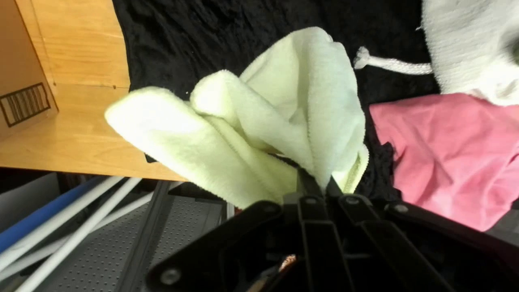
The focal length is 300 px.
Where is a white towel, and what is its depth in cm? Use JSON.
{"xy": [219, 130], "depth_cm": 17.3}
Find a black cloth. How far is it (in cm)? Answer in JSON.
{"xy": [191, 37], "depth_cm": 37.1}
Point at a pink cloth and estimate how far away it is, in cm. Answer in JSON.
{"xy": [451, 133], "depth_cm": 35.5}
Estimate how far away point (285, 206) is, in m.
0.132
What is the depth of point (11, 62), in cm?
37.0
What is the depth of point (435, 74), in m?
0.361
